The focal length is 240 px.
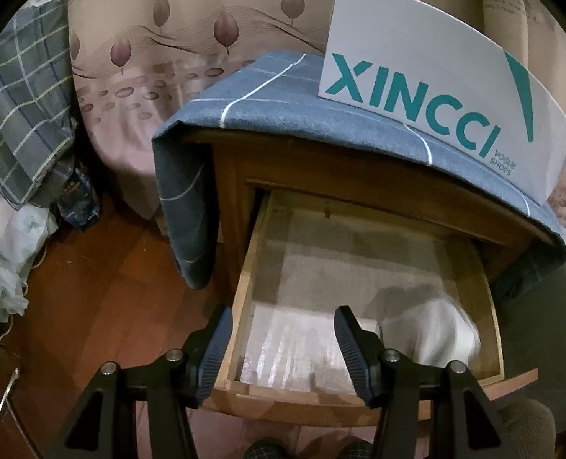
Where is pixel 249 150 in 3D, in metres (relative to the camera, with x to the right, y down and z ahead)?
(-0.030, -0.070, 0.199)

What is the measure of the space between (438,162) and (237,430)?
553mm

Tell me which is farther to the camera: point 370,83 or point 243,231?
point 243,231

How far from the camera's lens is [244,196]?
248mm

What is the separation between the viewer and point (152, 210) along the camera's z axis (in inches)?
22.79

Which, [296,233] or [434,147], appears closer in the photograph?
[434,147]

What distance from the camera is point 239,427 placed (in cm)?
35.8

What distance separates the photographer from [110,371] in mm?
53

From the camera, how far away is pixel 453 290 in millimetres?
327

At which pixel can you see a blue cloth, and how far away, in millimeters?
(271, 108), 131 millimeters

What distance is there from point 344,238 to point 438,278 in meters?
0.19

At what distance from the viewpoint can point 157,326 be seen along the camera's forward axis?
1.593 feet

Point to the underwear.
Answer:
(431, 334)

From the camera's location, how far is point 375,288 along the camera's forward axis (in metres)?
0.32

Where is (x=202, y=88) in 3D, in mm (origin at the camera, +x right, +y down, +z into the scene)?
(-181, -324, 445)

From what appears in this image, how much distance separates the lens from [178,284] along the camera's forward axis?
1.865ft

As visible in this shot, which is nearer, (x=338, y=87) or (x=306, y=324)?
(x=338, y=87)

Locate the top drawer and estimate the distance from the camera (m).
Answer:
(244, 288), 0.229 m

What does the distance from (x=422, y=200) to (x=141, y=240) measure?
0.73 metres

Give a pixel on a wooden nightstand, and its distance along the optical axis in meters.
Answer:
(225, 181), 0.228 meters

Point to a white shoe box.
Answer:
(431, 97)

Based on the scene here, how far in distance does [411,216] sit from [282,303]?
0.19m
